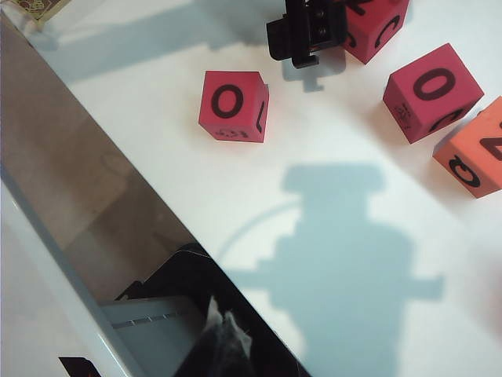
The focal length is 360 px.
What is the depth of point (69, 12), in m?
0.44
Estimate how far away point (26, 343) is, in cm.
39.9
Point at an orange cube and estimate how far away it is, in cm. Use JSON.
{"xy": [471, 155], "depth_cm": 26.5}
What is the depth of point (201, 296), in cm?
97.3
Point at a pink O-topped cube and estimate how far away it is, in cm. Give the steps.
Location: (234, 106)
Endpoints: (232, 139), (235, 71)
Span in the image = sqrt((235 - 232)^2 + (139 - 71)^2) = 68 px
Physical span ≈ 6.4 cm
Distance = focal length * physical span / span in the image = 360 * 6.4 / 68 = 33.9 cm
